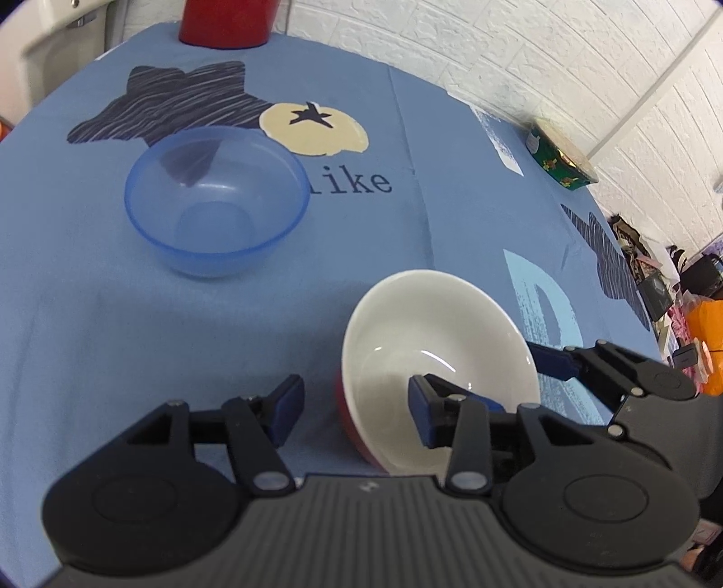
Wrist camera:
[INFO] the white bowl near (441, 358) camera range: 186 millimetres
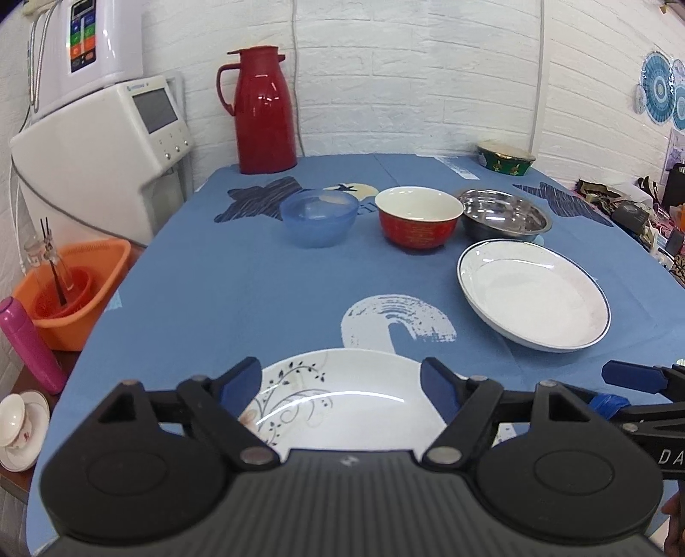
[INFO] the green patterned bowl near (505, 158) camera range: 653 millimetres
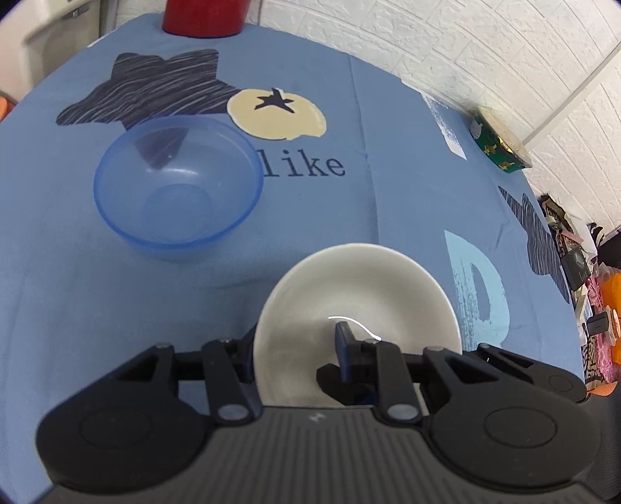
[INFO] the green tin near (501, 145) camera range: 419 millimetres
